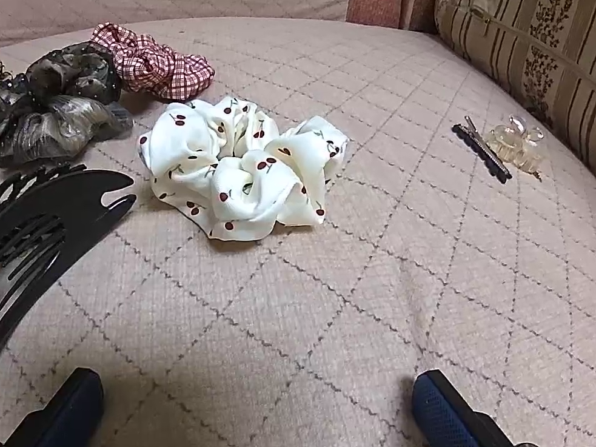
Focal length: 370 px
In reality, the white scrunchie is 8 cm wide.
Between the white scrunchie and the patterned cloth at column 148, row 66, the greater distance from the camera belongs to the patterned cloth.
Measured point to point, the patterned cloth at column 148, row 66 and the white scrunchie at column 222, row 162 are 11 cm apart.
